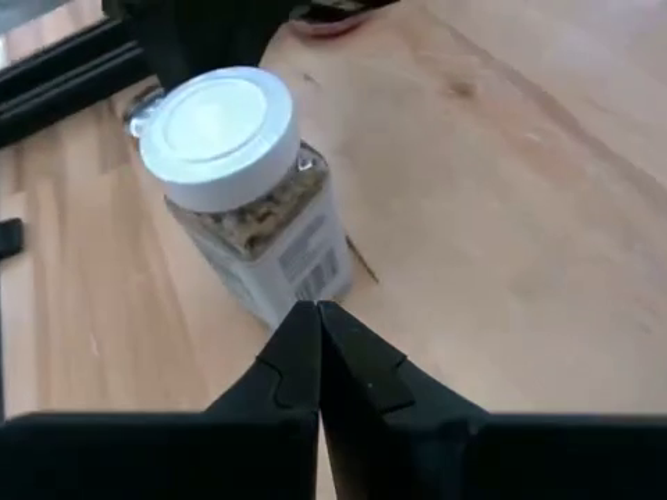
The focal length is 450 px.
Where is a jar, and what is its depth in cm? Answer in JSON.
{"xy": [236, 167], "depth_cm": 11.5}
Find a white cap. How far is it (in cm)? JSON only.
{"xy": [220, 136], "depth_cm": 12.1}
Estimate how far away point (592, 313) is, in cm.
17.3
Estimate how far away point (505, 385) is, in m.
0.167
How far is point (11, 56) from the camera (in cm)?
39.9
